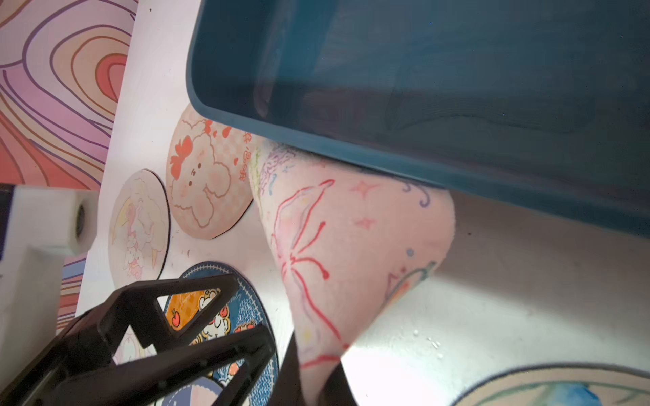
Measured point to point, the surface at 197,168 and the pale coaster at 141,227 are 14.2 cm apart.
From the lens, the surface at 241,79 is about 19.8 cm away.
Depth comparison of the surface at 100,388 and the pale coaster at 141,227: the farther is the pale coaster at 141,227.
Going straight from the surface at 167,339 to the surface at 461,332 covers 21.2 cm.
Judging by eye, the surface at 189,19 is 34.0 cm from the camera.
The depth of the surface at 461,332 is 13.7 cm.
